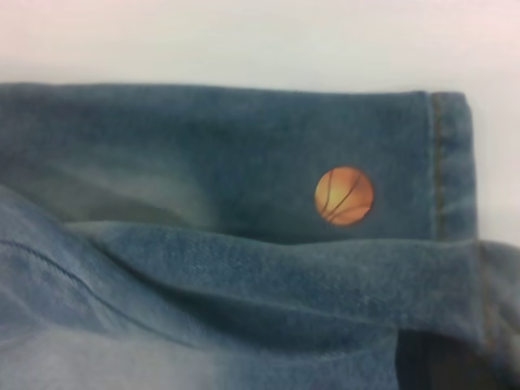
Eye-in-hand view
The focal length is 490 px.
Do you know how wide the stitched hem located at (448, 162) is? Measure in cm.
1.9
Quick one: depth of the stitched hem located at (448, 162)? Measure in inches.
9.7
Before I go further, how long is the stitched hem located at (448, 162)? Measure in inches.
2.9
